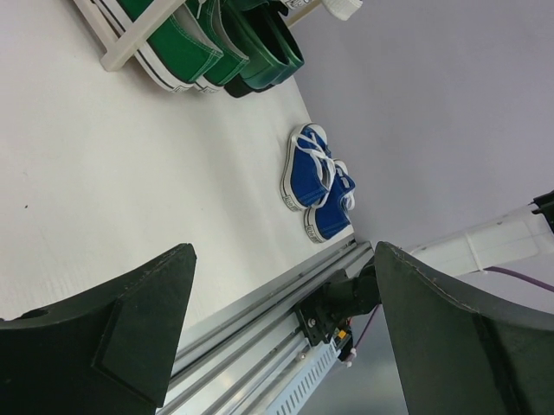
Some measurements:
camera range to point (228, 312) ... 40.9 cm
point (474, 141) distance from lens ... 70.4 cm
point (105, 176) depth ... 33.6 cm
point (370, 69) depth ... 78.9 cm
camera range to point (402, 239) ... 81.7 cm
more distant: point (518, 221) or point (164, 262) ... point (518, 221)
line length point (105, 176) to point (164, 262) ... 26.3 cm
